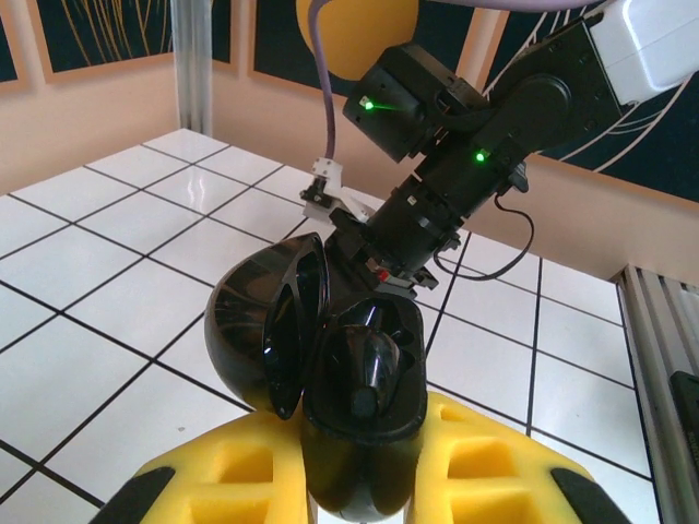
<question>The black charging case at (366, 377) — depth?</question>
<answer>about 6.4 cm</answer>
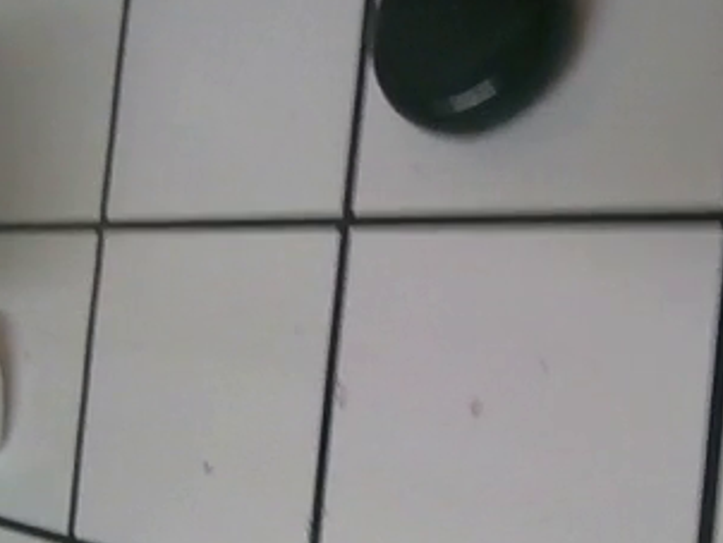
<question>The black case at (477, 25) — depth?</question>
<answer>about 20.8 cm</answer>
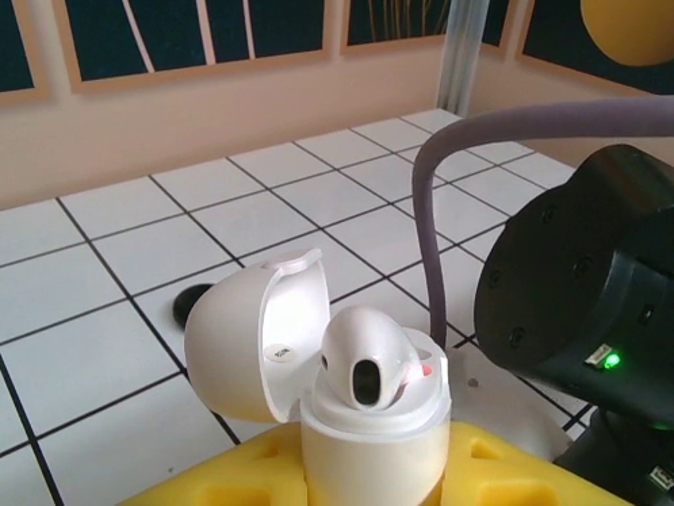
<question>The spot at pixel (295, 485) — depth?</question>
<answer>about 7.0 cm</answer>
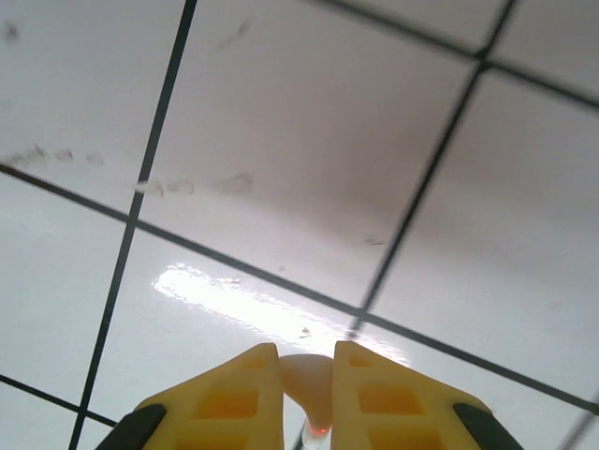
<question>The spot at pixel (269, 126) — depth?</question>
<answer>about 13.4 cm</answer>
